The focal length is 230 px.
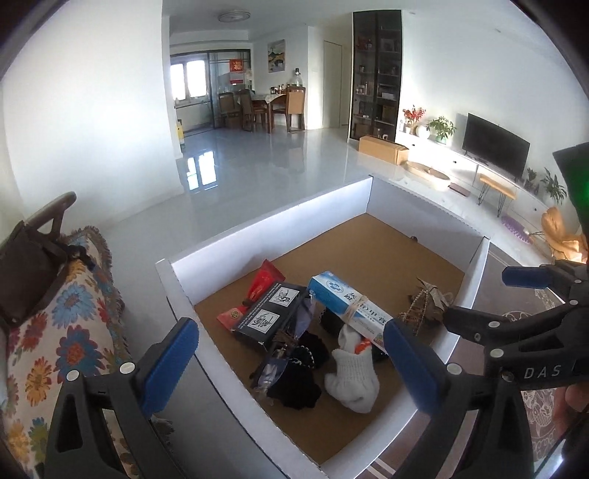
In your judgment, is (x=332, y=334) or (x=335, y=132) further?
(x=335, y=132)

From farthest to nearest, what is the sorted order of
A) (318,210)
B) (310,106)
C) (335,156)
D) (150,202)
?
(310,106)
(335,156)
(150,202)
(318,210)

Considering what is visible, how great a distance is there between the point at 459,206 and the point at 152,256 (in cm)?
279.0

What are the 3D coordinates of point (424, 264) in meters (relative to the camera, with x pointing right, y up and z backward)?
(0.265, -0.016, -0.387)

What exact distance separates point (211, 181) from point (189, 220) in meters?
0.779

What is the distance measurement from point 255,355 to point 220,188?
2.053 metres

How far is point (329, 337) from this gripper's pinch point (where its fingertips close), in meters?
0.180

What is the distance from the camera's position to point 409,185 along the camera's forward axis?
214.6 centimetres

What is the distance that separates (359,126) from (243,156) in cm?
181.9

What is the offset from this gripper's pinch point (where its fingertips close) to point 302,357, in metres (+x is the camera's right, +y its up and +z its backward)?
(0.015, -0.082, -0.112)

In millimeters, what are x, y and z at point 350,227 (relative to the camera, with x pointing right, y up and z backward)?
(134, 61, -480)

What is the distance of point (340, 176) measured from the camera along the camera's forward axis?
2.193 meters

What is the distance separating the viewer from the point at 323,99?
347.9 centimetres

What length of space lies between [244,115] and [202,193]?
2.797m

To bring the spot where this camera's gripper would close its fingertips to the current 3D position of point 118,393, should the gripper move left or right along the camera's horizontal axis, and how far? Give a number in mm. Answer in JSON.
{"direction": "left", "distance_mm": 54}

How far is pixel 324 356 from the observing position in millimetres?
259

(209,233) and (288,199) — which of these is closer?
(209,233)

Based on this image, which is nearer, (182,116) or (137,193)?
(137,193)

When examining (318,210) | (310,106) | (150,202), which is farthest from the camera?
(310,106)

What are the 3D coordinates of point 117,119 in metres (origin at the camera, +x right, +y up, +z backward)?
(-1.322, 1.050, -1.130)

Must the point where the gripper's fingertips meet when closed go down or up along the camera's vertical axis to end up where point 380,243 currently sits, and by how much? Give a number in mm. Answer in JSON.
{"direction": "up", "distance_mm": 60}

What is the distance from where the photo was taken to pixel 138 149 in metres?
1.421

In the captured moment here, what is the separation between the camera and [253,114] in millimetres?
3657

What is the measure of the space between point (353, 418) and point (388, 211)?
41.8cm

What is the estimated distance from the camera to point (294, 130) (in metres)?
3.920

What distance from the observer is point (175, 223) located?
1.577 m

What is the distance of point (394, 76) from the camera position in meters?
2.111
